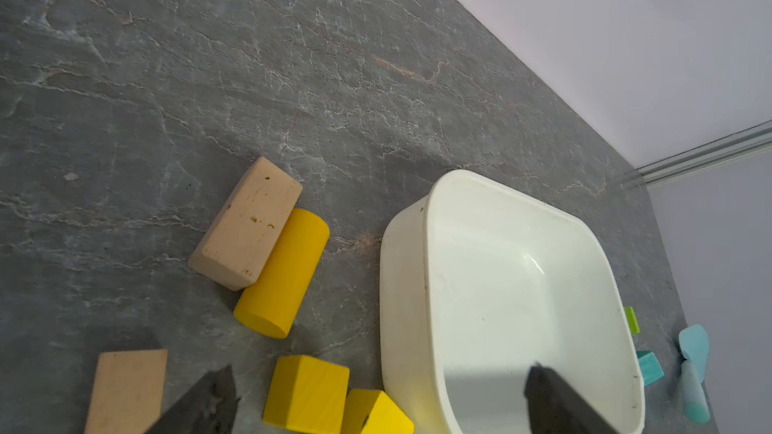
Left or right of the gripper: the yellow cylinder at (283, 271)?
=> left
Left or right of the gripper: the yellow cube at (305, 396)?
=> left
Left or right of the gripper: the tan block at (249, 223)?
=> left
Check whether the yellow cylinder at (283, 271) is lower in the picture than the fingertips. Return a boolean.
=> false
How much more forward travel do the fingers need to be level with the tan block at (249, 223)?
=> approx. 9.4 cm
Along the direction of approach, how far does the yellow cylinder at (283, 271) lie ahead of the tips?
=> approx. 8.8 cm
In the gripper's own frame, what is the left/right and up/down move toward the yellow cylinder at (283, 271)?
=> left by 4.5 cm, down by 3.5 cm
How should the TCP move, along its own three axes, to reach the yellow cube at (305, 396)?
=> left by 3.1 cm, down by 7.4 cm, forward by 4.9 cm
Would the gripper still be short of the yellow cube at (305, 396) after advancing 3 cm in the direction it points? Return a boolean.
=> true
